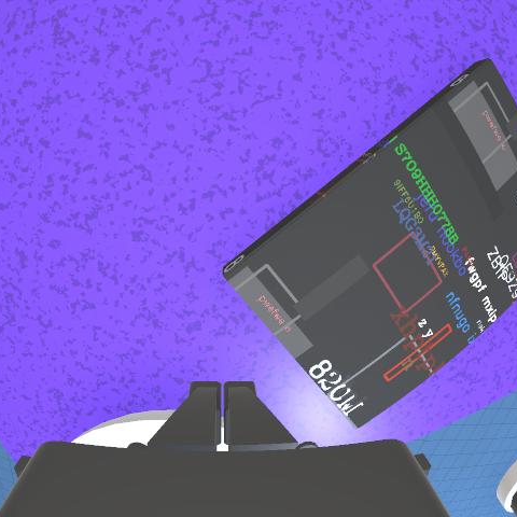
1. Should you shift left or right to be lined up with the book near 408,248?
right
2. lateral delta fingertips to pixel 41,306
4.3 inches to the left
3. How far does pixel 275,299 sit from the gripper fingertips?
~3.2 inches
